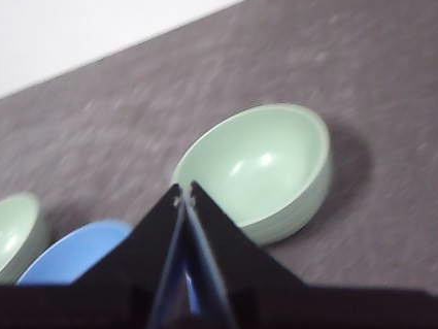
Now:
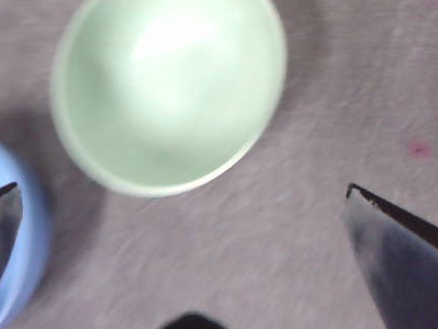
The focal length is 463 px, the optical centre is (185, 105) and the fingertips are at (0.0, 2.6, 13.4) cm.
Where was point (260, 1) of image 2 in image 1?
[308, 115]
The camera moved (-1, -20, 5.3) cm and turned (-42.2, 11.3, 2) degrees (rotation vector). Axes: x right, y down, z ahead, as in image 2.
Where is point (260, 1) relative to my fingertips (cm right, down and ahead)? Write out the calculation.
Match in image 1: (308, 115)
Lens distortion: small
With the camera's turn undone = (308, 115) rotated by (42.2, -11.3, -2) degrees = (226, -294)
Disparity in y = -294 - 1 = -295 px
Pixels from centre = -294 - 105 = -399 px
Depth = (focal length * move down - pixels from centre * move ahead) / disparity = (463 * (-20) - (-399) * 5.3) / (-295) = (-9260 - (-2114.7)) / (-295) = -7145.3 / (-295) = 24.2 cm
Right of the camera = (x - centre x) * depth / focal length = (260 - 185) * 24.2 / 463 = 3.9 cm
Down from the camera = (y - centre y) * depth / focal length = (1 - 105) * 24.2 / 463 = -5.4 cm
From the fingertips = (right, down, depth) - fingertips = (3.9, -5.4, 24.2) - (0.0, 2.6, 13.4) = (3.9, -8.0, 10.8) cm
Would closing now pinch that exact spot? no
